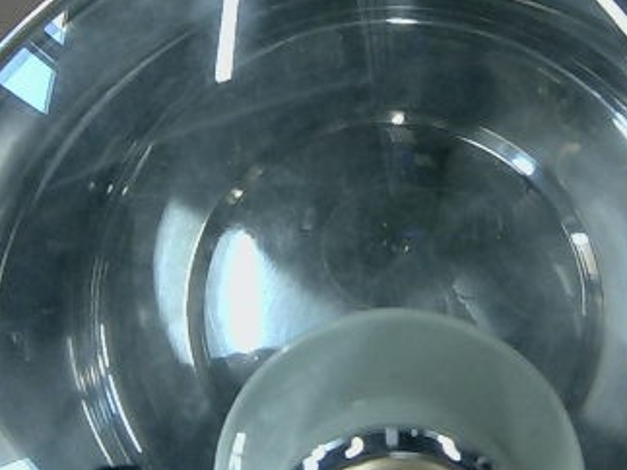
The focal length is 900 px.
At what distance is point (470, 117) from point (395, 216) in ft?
0.137

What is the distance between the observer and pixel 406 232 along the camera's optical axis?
0.289 m

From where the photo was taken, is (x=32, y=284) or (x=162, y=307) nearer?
(x=32, y=284)

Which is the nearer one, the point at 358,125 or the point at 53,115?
the point at 53,115

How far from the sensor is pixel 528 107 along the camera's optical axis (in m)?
0.256

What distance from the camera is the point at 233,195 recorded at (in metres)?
0.282

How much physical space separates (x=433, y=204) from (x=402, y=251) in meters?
0.018

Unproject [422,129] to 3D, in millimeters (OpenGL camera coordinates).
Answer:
(33, 32, -273)

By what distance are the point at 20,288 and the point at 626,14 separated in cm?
16.1

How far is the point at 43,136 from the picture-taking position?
0.213 m

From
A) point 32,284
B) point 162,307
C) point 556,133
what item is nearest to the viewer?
point 32,284

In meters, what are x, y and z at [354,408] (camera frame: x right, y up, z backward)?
(0.007, -0.030, -0.157)

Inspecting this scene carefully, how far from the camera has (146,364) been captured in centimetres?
28.3

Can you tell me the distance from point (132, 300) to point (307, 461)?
137 mm

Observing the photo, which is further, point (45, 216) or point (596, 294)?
point (596, 294)

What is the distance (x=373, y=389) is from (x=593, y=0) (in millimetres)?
100

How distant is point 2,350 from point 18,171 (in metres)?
0.048

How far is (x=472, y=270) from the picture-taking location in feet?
0.950

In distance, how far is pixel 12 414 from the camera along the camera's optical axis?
0.237m

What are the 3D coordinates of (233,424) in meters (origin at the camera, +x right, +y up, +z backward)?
(-0.015, -0.035, -0.174)

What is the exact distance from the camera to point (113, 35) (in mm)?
203

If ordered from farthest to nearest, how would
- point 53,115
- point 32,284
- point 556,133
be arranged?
point 556,133
point 32,284
point 53,115

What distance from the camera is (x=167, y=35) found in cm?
21.1
